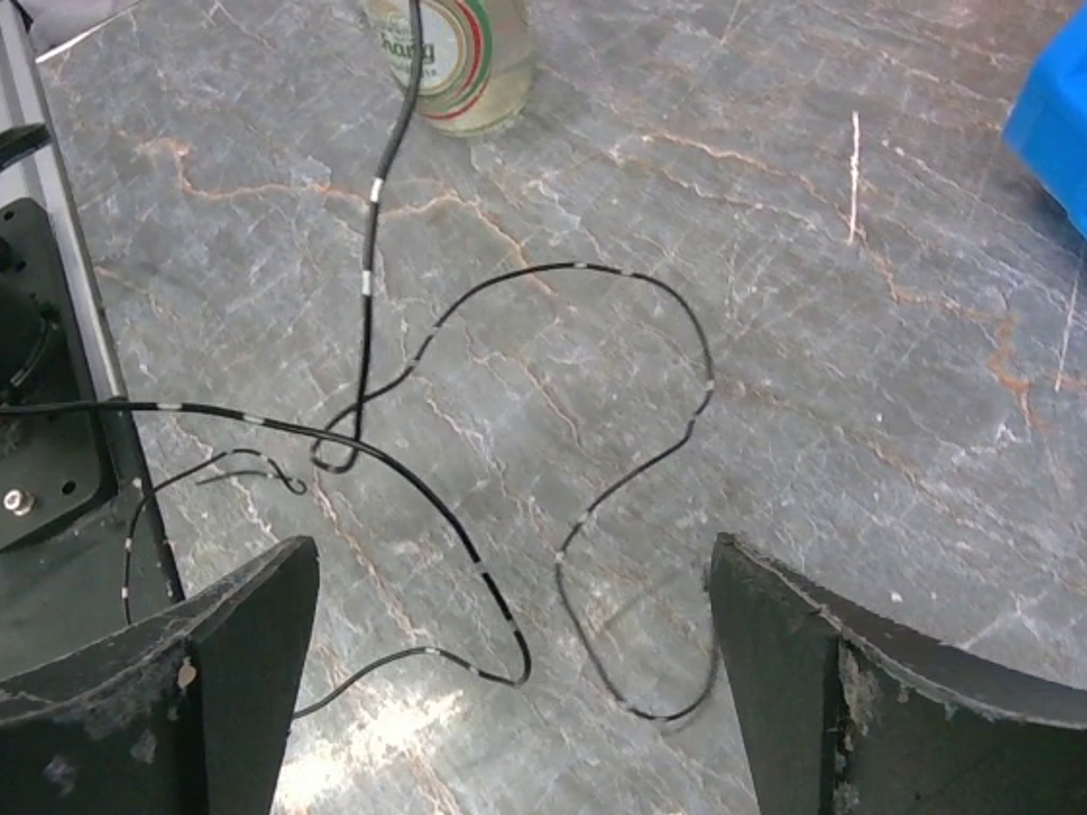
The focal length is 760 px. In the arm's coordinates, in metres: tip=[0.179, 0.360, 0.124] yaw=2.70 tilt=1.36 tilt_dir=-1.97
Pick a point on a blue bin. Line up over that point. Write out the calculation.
Blue bin: at (1078, 117)
Where the gripper would land: (579, 671)
Error right in the image ~ 0.170 m
Error up in the image ~ 0.147 m
Image right, in the arm's axes = (cos(yaw), sin(yaw)) = (cos(2.70), sin(2.70)) = (-0.904, 0.427)
Image up, in the arm's axes = (-sin(yaw), cos(yaw)) = (-0.427, -0.904)
Move = error right * image right + error up * image up = 0.170 * (-0.904, 0.427) + 0.147 * (-0.427, -0.904) = (-0.216, -0.060) m
Target = tip + move = (0.179, 0.360) + (-0.216, -0.060) = (-0.037, 0.300) m
Distance to move = sqrt((-0.216)**2 + (-0.060)**2) = 0.224 m
Lined up before the move (within 0.02 m)? 0.224 >= 0.02, so no
